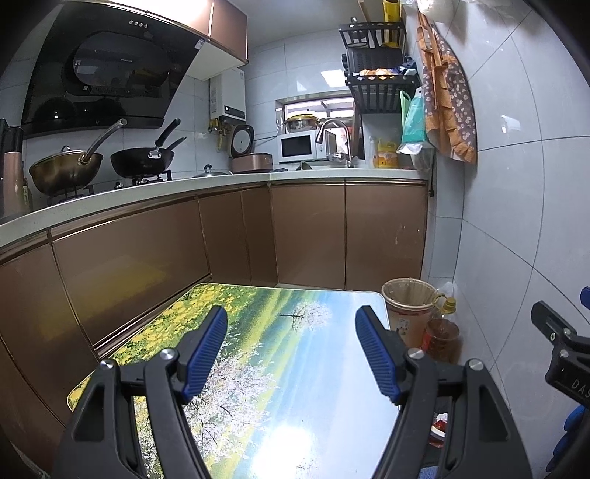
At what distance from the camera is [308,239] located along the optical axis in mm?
1339

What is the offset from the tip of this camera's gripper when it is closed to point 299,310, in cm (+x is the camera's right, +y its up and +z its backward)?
(1.9, -11.8, -41.4)

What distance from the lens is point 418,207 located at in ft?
3.44

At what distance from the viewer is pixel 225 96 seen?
4.585 ft

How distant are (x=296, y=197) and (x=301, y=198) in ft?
0.09

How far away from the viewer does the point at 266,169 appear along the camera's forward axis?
165.6cm

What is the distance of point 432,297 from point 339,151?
4.063ft

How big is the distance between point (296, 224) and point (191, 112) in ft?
3.70

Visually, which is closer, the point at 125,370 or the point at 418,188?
the point at 125,370

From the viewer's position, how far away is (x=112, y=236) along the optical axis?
474mm

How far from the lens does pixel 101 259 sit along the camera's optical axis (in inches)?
17.40

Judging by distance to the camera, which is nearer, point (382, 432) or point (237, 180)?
point (382, 432)

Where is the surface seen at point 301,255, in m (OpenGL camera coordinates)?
(0.055, -0.049, -1.389)

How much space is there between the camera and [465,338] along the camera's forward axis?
654 mm

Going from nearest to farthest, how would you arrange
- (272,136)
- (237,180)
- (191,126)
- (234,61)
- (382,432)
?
(382,432) < (237,180) < (234,61) < (191,126) < (272,136)

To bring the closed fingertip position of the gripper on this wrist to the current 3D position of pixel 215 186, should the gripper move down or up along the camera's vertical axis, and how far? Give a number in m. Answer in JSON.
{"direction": "up", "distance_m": 0.289}

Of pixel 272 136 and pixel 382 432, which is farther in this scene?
pixel 272 136

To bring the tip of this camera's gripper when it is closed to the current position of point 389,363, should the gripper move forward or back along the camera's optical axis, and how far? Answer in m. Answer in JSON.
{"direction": "back", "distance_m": 0.060}

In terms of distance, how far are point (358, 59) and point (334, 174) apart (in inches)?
30.24

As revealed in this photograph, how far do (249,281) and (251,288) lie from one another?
528 mm

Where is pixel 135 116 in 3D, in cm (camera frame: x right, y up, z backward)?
(-84.5, 70.5, -84.6)

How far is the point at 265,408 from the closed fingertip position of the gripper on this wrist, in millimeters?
261

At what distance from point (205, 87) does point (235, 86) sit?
251 mm

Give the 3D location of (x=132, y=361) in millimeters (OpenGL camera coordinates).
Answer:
(-344, -245, -353)

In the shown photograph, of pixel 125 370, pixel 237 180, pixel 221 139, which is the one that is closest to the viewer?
pixel 125 370

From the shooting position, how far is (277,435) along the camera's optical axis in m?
0.23

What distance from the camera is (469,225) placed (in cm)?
74.1
